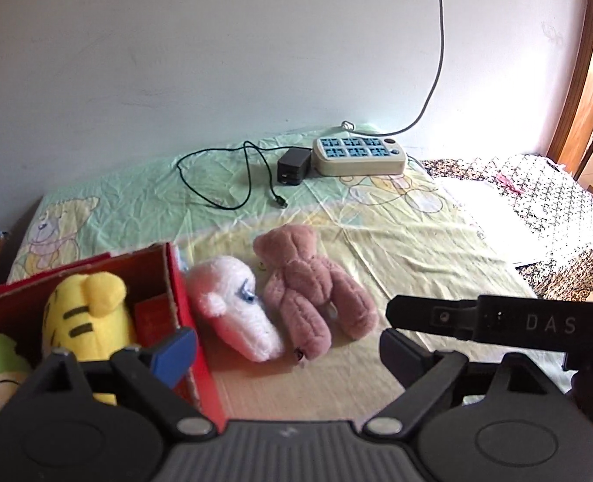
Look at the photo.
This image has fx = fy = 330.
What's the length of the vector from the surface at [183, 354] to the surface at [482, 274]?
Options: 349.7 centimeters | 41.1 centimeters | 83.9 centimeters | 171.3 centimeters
41.1 centimeters
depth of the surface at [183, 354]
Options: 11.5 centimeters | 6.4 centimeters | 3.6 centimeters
11.5 centimeters
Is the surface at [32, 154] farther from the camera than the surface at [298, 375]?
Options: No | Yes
Yes
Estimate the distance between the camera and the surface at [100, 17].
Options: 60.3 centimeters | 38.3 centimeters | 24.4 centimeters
38.3 centimeters
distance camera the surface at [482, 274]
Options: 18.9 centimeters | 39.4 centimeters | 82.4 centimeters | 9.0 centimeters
39.4 centimeters
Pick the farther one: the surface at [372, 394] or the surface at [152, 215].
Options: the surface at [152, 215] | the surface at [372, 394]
the surface at [152, 215]
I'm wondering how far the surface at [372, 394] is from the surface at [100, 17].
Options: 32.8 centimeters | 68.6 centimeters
68.6 centimeters
